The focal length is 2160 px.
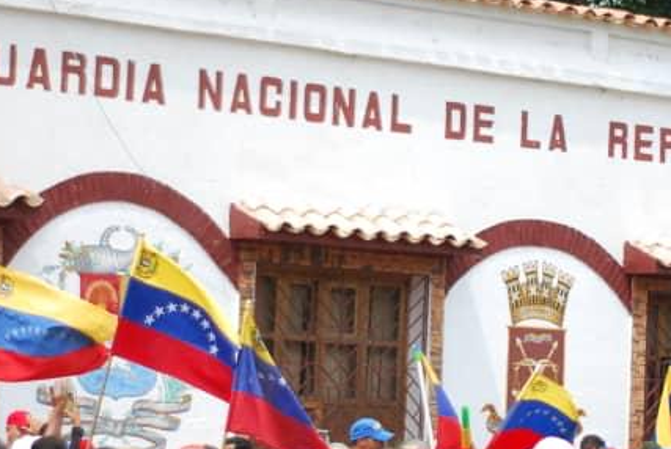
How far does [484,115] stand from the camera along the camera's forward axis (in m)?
18.8

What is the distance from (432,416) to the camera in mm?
17577

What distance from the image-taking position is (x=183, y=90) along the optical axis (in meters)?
17.4

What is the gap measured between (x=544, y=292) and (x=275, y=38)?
3339 mm

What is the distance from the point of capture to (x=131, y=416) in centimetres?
1680

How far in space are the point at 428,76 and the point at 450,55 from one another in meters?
0.29

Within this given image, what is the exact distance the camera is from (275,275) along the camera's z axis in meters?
17.8

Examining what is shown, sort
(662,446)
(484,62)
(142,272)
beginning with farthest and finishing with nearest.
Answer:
(484,62)
(662,446)
(142,272)

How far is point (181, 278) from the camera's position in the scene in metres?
12.9

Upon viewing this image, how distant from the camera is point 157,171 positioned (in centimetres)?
1722

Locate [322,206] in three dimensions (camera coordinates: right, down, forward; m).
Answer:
(-0.10, -0.15, 17.90)

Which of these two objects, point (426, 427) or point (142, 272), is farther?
point (426, 427)

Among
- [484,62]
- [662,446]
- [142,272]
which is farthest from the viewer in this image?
[484,62]

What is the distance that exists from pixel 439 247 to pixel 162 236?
2.38 m

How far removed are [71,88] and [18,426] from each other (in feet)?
9.16

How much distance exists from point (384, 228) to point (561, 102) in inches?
95.0

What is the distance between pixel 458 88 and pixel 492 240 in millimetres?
1354

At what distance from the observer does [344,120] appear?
18.1m

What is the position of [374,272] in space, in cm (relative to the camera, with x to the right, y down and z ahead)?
(33, 40, 1803)

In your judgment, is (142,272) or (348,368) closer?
(142,272)

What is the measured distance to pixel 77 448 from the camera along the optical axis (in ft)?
45.9

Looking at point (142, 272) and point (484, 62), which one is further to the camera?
point (484, 62)

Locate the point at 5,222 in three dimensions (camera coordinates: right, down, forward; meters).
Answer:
(-2.47, -0.02, 16.34)
